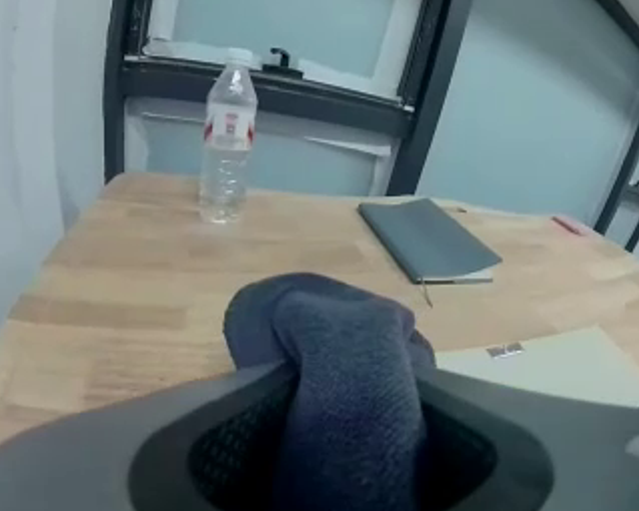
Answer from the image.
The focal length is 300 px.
The picture puts the spot at pixel x=319, y=465 at a depth of 72 mm.
The vector from the spot at pixel x=359, y=417 to the spot at pixel x=257, y=279 has a length of 267 mm.
The picture puts the spot at pixel x=549, y=207 at a depth of 1394 mm.
In camera coordinates, the spot at pixel x=267, y=101 has a depth of 785 mm.
Measured from the camera, the farther of the spot at pixel x=257, y=279 and the spot at pixel x=75, y=113 is the spot at pixel x=75, y=113.
The spot at pixel x=359, y=417 lies at roughly 74 mm from the camera.
In the real scene, the spot at pixel x=267, y=101 and the spot at pixel x=319, y=465 are separated by 878 mm, point to point.
